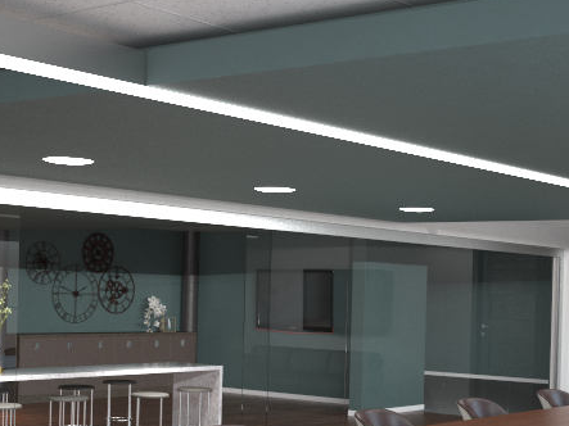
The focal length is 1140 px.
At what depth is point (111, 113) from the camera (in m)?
4.21

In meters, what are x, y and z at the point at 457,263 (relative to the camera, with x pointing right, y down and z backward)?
(1.65, 0.48, -10.75)

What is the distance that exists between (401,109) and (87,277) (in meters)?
11.4

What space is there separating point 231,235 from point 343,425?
678cm

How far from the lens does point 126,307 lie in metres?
15.4

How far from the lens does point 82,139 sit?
16.3 feet

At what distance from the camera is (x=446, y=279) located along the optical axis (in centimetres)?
1059

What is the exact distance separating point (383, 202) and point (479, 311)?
3.73 meters

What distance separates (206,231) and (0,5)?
1272 centimetres

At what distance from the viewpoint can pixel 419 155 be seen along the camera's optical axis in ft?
16.8

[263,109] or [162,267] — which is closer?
[263,109]

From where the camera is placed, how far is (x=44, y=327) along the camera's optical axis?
46.9 ft

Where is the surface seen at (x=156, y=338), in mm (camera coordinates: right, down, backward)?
(-1704, 1669, -15189)

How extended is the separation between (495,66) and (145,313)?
12.6m

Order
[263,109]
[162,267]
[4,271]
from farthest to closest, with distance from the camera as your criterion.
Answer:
[162,267]
[4,271]
[263,109]

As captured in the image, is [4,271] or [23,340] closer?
[4,271]

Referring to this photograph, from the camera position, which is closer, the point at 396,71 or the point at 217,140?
the point at 396,71

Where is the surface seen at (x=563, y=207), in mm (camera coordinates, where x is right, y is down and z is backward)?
(1885, -41, -7634)

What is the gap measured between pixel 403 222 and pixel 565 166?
4.49 metres

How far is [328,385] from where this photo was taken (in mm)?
9168

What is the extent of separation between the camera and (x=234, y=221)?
27.3 feet

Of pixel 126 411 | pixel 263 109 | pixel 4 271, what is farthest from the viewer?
pixel 126 411

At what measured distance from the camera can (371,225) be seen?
31.3ft
